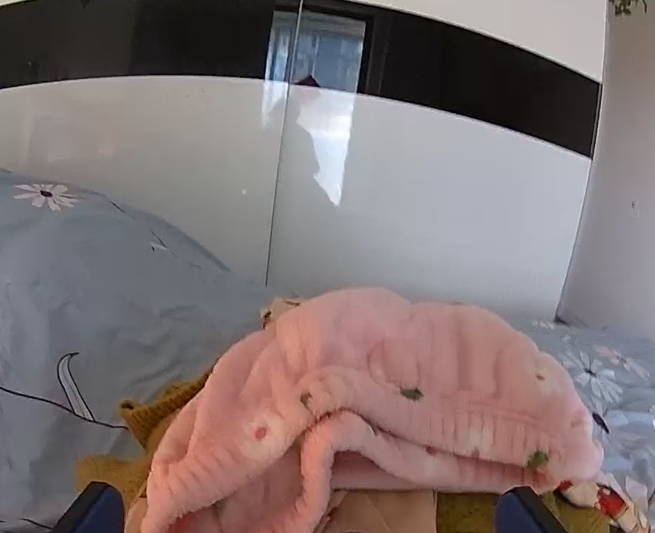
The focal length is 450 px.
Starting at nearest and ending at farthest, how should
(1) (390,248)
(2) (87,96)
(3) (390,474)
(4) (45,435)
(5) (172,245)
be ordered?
1. (3) (390,474)
2. (4) (45,435)
3. (5) (172,245)
4. (2) (87,96)
5. (1) (390,248)

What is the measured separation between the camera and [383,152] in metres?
1.271

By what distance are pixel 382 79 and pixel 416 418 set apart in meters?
1.164

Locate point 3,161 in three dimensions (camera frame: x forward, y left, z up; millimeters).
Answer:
(1063, 939, 360)

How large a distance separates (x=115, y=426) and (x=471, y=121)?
1239 mm

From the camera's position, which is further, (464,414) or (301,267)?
(301,267)

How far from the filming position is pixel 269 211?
1259mm

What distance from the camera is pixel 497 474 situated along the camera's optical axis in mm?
226

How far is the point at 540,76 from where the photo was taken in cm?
127.1

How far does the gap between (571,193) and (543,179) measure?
133mm

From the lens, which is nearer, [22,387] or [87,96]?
[22,387]

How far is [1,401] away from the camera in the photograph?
38.9cm

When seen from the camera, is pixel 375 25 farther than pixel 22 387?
Yes

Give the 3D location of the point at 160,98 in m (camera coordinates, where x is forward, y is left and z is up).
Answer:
(1.111, 0.439, 0.474)

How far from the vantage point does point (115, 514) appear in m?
0.091

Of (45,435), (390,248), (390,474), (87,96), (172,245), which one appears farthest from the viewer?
(390,248)

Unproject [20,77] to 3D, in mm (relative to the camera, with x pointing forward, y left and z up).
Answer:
(1006, 860, 598)

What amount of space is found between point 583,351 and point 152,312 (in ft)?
3.274

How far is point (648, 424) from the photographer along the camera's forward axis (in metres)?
0.684

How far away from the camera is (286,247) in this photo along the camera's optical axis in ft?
4.269

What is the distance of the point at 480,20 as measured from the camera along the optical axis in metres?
1.192

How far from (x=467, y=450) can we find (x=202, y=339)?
512 mm

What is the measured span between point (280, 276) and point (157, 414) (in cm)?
94.8
